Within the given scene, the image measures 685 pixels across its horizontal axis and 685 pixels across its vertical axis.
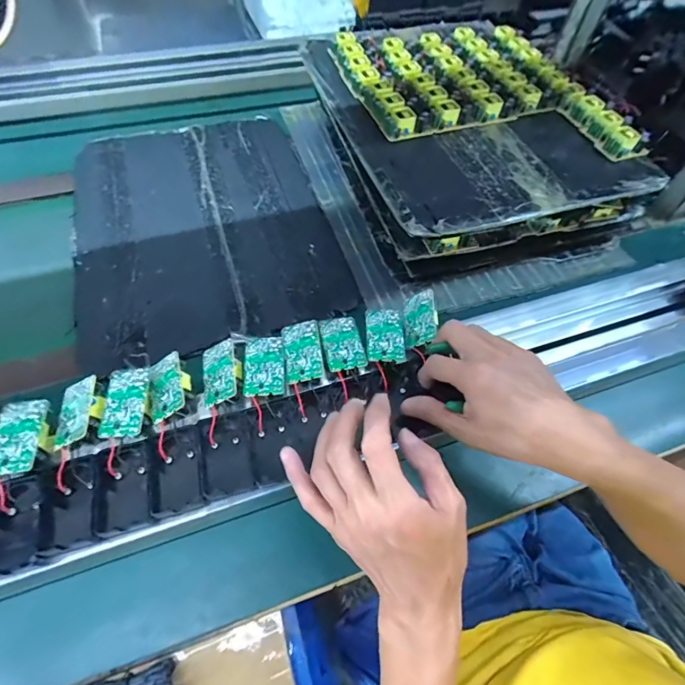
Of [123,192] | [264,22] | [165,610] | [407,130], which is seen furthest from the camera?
[264,22]

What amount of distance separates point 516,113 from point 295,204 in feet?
1.134

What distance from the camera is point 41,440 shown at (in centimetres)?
36.0

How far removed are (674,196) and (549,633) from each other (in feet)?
2.058

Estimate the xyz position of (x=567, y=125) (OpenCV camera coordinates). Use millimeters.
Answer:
(325, -313, 584)

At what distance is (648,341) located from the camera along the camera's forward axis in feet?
1.509

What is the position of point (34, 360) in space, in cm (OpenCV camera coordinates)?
(-36.6, 2.1, 48.0)

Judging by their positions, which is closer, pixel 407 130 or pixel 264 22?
pixel 407 130

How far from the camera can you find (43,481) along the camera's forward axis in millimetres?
355

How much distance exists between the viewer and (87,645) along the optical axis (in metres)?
0.348

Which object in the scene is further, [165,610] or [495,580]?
[495,580]

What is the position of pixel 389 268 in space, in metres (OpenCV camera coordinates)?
(0.065, -0.104, 0.565)

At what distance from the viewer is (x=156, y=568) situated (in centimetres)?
37.9

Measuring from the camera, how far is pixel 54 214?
2.030 ft

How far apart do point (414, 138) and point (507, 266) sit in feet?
0.709

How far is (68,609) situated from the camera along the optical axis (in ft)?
1.176

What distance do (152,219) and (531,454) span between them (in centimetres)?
58.6

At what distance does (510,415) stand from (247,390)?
0.227m

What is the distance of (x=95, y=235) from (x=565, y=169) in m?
0.646

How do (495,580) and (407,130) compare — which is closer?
(495,580)

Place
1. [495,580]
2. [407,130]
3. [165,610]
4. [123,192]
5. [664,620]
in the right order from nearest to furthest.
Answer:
1. [165,610]
2. [495,580]
3. [407,130]
4. [123,192]
5. [664,620]

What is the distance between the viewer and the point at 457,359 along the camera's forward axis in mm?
354

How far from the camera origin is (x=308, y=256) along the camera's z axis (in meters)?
0.576
